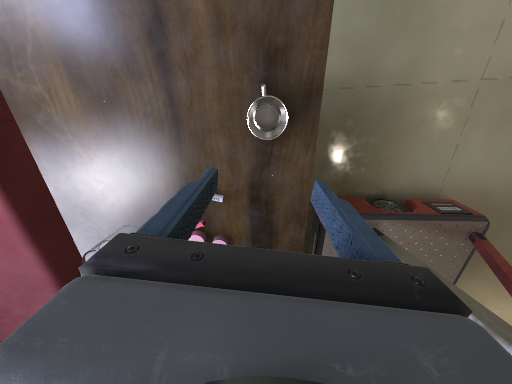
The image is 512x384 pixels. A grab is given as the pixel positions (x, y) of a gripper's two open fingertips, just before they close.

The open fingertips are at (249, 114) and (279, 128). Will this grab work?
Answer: No

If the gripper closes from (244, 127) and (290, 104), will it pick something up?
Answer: Yes

